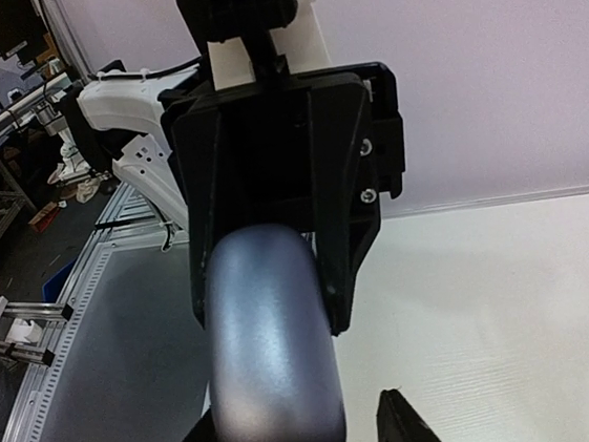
**The surface at (x=334, y=265) or the surface at (x=181, y=202), farther from camera?
[A] the surface at (x=334, y=265)
[B] the surface at (x=181, y=202)**
[B] the surface at (x=181, y=202)

**Tell me the distance from the camera to the surface at (x=330, y=84).
[A] 8.2 cm
[B] 17.5 cm
[C] 12.0 cm**
[C] 12.0 cm

**how far the surface at (x=55, y=223) from the surface at (x=181, y=202)
[A] 171.0 cm
[B] 308.0 cm**
[B] 308.0 cm

**How far is the surface at (x=55, y=223) from me, looking through this camera?
[A] 405.6 cm
[B] 275.0 cm**
[B] 275.0 cm

